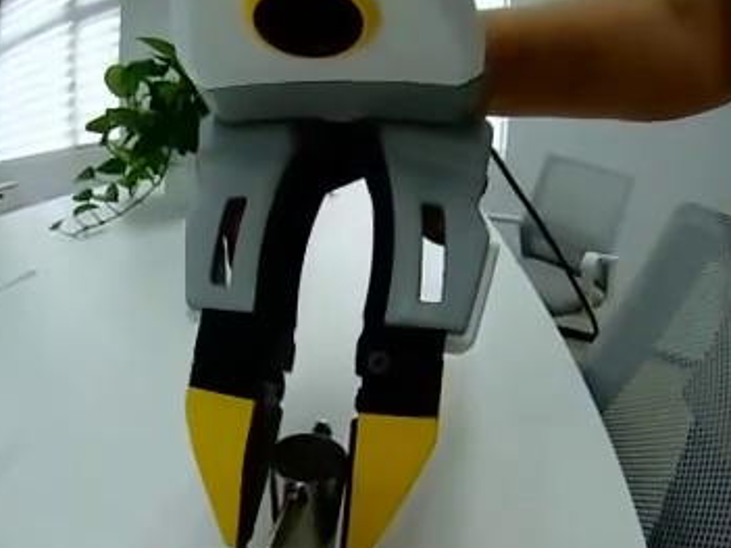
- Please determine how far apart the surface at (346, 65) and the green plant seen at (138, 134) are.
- ~720mm
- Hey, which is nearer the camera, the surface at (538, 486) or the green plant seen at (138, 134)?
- The surface at (538, 486)
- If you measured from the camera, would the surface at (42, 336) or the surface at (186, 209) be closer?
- The surface at (42, 336)
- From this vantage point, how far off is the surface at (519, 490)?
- ~178mm
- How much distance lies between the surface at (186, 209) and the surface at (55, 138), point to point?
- ~2947mm
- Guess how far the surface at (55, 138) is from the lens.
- ~2699mm
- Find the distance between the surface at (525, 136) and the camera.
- ~2152mm
